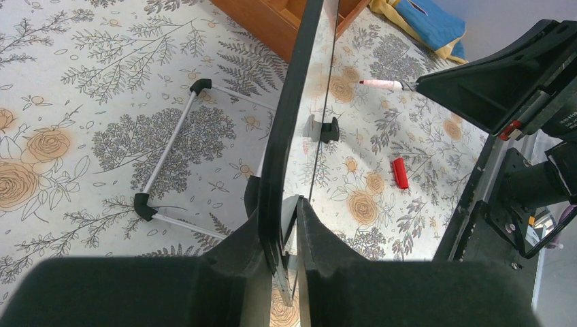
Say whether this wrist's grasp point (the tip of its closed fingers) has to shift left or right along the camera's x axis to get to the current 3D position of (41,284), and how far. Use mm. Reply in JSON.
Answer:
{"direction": "left", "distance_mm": 25}

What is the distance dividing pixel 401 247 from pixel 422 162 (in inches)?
5.56

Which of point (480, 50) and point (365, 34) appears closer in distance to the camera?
point (365, 34)

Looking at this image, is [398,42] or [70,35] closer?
[70,35]

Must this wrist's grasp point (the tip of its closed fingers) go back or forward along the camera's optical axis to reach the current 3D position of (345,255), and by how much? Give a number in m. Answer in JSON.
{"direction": "back", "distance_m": 0.071}

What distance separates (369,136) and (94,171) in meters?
0.313

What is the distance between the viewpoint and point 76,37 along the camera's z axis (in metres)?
0.281

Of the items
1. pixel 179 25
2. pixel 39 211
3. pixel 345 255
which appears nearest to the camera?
pixel 345 255

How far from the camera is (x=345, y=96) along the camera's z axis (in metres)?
0.408

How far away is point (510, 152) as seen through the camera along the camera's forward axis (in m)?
0.507

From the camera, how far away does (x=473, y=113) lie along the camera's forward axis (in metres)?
0.271

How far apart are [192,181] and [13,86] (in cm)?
16.4

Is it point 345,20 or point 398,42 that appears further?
point 398,42

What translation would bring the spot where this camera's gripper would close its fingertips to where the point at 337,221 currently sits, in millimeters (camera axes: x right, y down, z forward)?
(54, 41, 169)

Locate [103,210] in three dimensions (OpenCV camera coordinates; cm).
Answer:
(-14.9, 3.5, 23.1)

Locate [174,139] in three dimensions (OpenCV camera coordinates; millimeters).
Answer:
(-111, -26, 279)

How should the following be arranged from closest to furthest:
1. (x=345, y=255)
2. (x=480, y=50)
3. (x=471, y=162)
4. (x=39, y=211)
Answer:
1. (x=345, y=255)
2. (x=39, y=211)
3. (x=471, y=162)
4. (x=480, y=50)

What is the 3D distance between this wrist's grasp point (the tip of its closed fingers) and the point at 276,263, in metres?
0.046

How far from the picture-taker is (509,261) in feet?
1.315

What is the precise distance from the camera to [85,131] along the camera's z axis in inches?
9.84

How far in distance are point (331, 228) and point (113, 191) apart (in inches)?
8.18

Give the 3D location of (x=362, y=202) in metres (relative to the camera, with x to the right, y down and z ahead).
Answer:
(0.085, 0.042, 0.343)

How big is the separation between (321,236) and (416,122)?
0.413m

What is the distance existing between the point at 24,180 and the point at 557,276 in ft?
2.145

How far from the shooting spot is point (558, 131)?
10.45 inches

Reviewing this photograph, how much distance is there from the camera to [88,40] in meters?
0.285

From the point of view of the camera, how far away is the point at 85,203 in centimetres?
22.8
